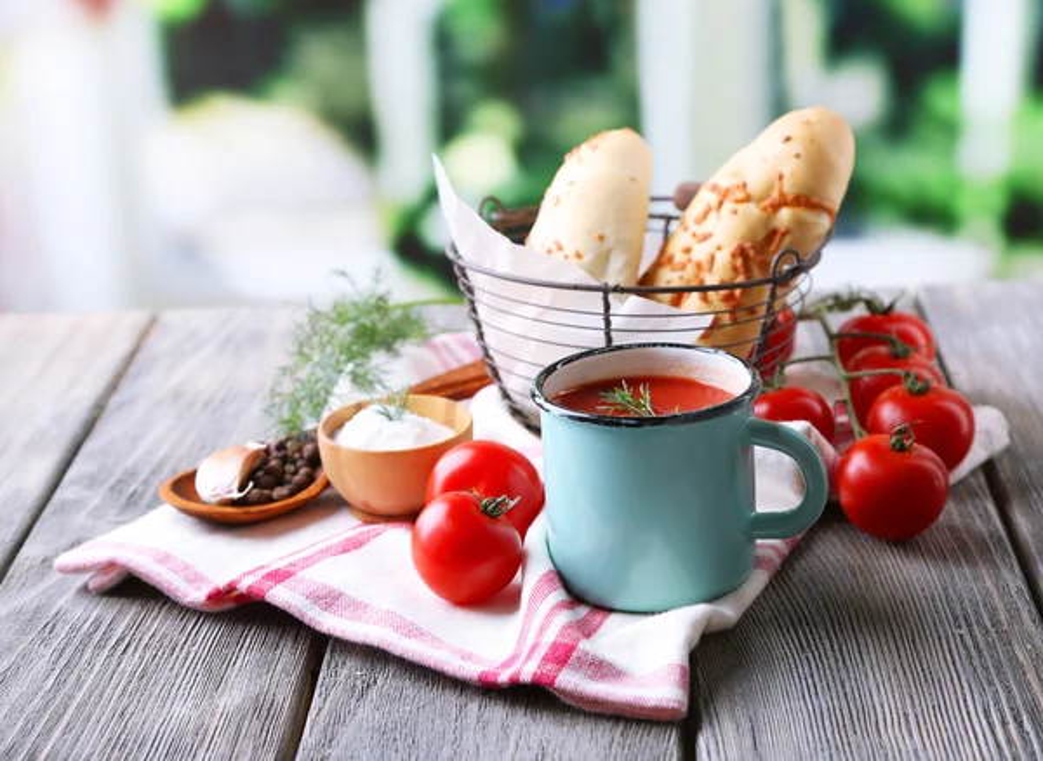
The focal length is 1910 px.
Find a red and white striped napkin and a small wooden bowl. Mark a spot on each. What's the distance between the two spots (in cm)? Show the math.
Red and white striped napkin: at (418, 619), depth ≈ 80.2 cm
Small wooden bowl: at (232, 513), depth ≈ 88.5 cm
Gap in the image plane ≈ 9.9 cm
Depth gap = 88.5 − 80.2 = 8.3 cm
Total distance = √(gap in the image plane² + depth gap²) = √(9.9² + 8.3²) = 12.9 cm
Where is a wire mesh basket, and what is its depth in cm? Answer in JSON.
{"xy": [607, 308], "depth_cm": 91.7}
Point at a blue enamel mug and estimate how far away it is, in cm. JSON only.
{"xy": [661, 483], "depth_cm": 77.9}
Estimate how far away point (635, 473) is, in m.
0.777
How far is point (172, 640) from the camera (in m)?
0.805
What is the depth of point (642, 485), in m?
0.779
